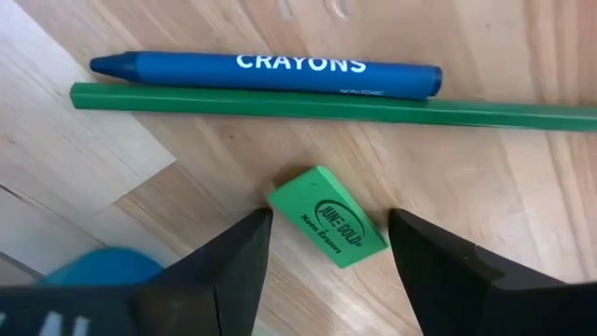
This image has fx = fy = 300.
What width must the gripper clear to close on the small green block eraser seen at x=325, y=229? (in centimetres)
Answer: I'd say 2.1cm.
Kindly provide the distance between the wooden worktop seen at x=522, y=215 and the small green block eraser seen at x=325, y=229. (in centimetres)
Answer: 6.8cm or so.
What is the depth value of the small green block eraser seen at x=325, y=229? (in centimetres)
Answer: Approximately 10.0cm.
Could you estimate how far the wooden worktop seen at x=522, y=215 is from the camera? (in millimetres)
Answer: I'd say 103mm.
